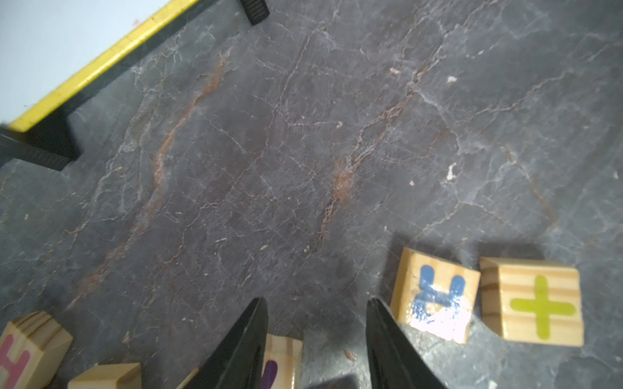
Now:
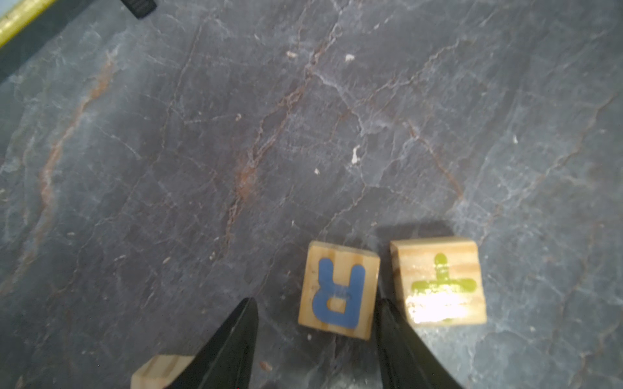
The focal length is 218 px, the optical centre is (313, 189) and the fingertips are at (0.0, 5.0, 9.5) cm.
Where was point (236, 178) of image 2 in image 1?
[334, 181]
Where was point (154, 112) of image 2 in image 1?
[261, 112]
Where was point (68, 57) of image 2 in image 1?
[185, 54]
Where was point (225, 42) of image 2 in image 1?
[332, 54]
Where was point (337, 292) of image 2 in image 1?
[436, 298]
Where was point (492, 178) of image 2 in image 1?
[588, 210]
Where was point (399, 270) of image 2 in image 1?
[496, 286]
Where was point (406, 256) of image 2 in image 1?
[506, 274]
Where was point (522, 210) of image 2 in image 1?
[618, 244]
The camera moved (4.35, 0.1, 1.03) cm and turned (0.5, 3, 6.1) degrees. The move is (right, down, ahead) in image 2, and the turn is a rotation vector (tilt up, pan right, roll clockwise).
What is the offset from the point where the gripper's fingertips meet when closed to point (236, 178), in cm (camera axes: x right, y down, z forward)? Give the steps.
Match in image 1: (334, 181)
Lens distortion: small
Without the rotation = (334, 181) rotated by (-0.5, -3, -6.1) degrees = (322, 181)
Disparity in x = 322 − 236 = 86 px
Pixels from centre = 322 − 313 = 9 px
Depth = (focal length × move right − pixels from centre × move ahead) / disparity = (218 × 4.35 − 9 × 1.03) / 86 = (948.3 − 9.27) / 86 = 939.03 / 86 = 10.9 cm
Right of the camera = (x − centre x) × depth / focal length = (236 − 313) × 10.9 / 218 = -3.9 cm
Down from the camera = (y − centre y) × depth / focal length = (178 − 189) × 10.9 / 218 = -0.6 cm
From the fingertips = (right, down, depth) − fingertips = (-3.9, -0.6, 10.9) − (0.0, 5.0, 9.5) = (-3.9, -5.6, 1.4) cm
Between the fingers? no
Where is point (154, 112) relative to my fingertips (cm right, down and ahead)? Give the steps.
Match in image 1: (261, 112)
Lens distortion: small
Without the rotation = (261, 112) rotated by (-0.5, -3, -6.1) degrees = (241, 120)
Disparity in x = 241 − 154 = 87 px
Pixels from centre = 241 − 313 = -72 px
Depth = (focal length × move right − pixels from centre × move ahead) / disparity = (218 × 4.35 − (-72) × 1.03) / 87 = (948.3 − (-74.16)) / 87 = 1022.46 / 87 = 11.8 cm
Right of the camera ≈ -8.7 cm
Down from the camera ≈ -3.9 cm
From the fingertips = (right, down, depth) − fingertips = (-8.7, -3.9, 11.8) − (0.0, 5.0, 9.5) = (-8.7, -8.9, 2.3) cm
Between the fingers? no
